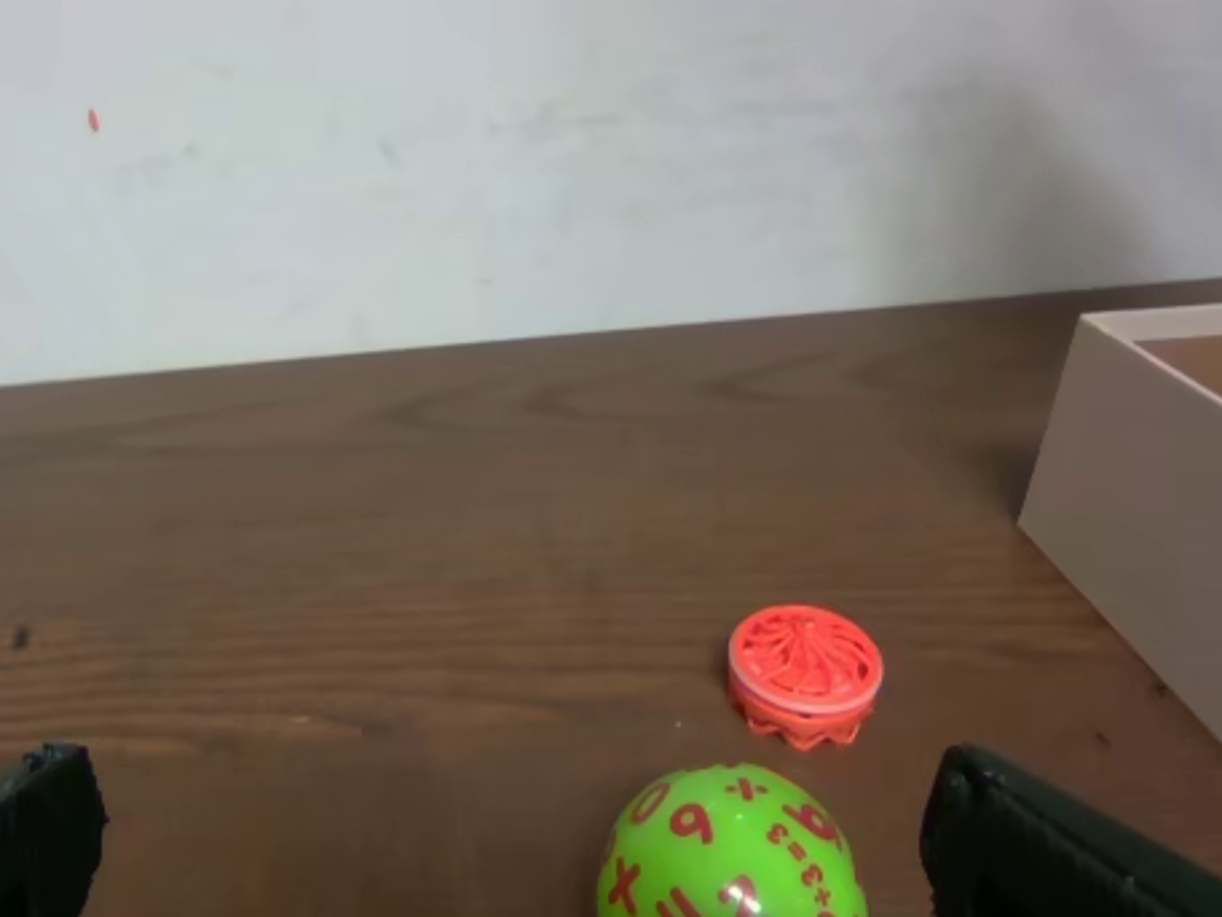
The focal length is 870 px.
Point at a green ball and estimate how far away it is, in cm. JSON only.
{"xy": [724, 875], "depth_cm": 19.6}
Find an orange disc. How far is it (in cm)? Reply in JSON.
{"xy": [802, 655], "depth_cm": 30.3}
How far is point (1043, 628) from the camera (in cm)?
33.8
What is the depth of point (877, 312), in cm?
60.3
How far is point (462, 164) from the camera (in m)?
0.538
